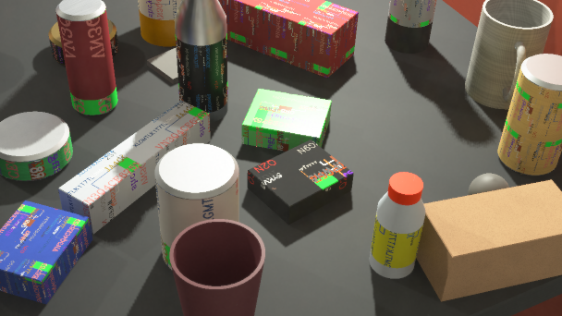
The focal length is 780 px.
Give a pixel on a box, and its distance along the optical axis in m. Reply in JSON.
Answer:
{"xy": [285, 120], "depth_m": 0.873}

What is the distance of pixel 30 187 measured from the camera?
32.17 inches

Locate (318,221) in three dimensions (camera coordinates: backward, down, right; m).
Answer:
(-0.792, 0.065, 0.038)

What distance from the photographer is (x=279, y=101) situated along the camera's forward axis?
2.957ft

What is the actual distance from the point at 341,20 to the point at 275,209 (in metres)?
0.300

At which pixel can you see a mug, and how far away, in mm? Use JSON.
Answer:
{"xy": [505, 46], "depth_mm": 899}

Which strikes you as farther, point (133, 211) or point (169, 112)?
point (169, 112)

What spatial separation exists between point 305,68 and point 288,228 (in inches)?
11.35

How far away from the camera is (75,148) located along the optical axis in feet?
2.848

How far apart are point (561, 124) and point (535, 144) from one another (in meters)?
0.034

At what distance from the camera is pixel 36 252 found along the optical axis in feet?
2.308

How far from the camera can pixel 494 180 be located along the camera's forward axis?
78.5cm

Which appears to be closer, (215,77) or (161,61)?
(215,77)

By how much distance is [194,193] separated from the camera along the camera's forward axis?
2.157ft

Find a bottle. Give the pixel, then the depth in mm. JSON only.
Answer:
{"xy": [201, 45], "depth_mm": 842}

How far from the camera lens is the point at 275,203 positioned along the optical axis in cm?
78.9

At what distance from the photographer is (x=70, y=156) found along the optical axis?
84.6cm

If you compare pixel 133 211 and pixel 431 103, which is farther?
pixel 431 103

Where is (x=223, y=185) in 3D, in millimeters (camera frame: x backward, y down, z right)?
(-666, 23, -50)

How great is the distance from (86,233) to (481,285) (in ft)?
1.233
